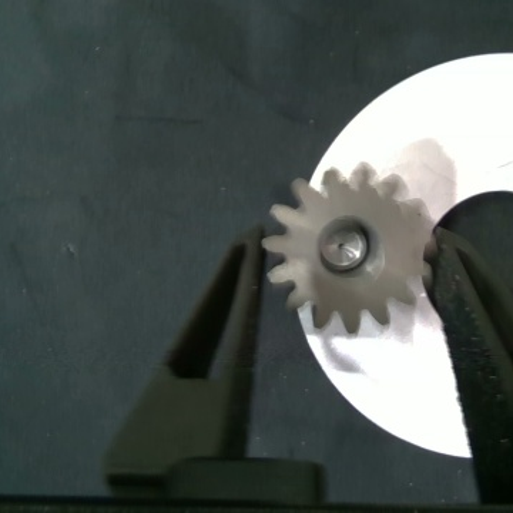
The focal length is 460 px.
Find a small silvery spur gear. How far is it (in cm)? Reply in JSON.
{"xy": [352, 244], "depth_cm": 11.8}
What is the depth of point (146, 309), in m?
0.168
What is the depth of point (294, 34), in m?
0.155
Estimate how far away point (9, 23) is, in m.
0.158
